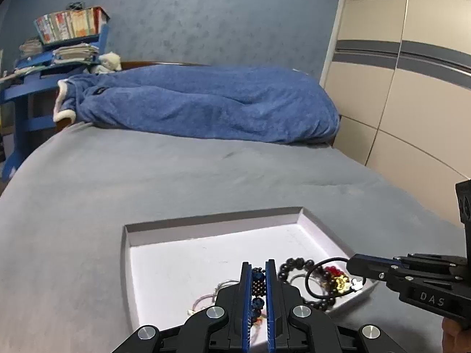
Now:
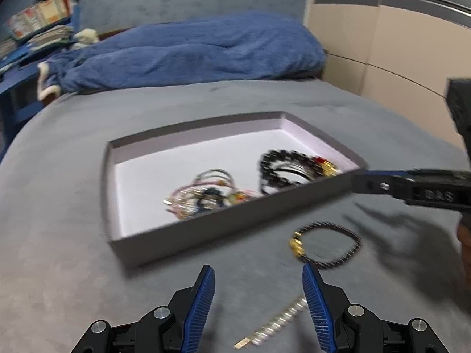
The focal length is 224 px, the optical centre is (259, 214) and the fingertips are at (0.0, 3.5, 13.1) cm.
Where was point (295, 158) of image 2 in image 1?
[312, 269]
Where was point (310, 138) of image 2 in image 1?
[325, 239]
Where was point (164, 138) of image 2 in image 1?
[181, 229]
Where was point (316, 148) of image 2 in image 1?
[330, 250]
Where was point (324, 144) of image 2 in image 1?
[338, 248]
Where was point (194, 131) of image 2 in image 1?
[211, 224]
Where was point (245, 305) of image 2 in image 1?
out of view
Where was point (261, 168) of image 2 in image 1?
[277, 276]
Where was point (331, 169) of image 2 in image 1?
[345, 283]
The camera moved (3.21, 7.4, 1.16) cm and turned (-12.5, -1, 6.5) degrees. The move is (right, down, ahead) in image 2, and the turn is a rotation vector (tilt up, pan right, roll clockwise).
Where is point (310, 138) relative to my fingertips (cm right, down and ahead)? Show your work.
In image 1: (325, 239)
Lens distortion: too large to triangulate
Depth by eye ~ 33.5 cm
Right of the camera ~ 8.1 cm
Down from the camera ~ -12.0 cm
From the fingertips = (right, down, depth) - fingertips = (8.1, -12.0, 33.5) - (0.0, 3.5, 13.1) = (8.1, -15.5, 20.4) cm
Between the fingers? no
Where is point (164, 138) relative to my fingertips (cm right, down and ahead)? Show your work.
In image 1: (181, 229)
Lens distortion: too large to triangulate
Depth by eye ~ 28.1 cm
Right of the camera ~ -13.4 cm
Down from the camera ~ -10.6 cm
From the fingertips = (right, down, depth) - fingertips = (-13.4, -10.6, 28.1) - (0.0, 3.5, 13.1) = (-13.4, -14.1, 15.0) cm
Between the fingers? no
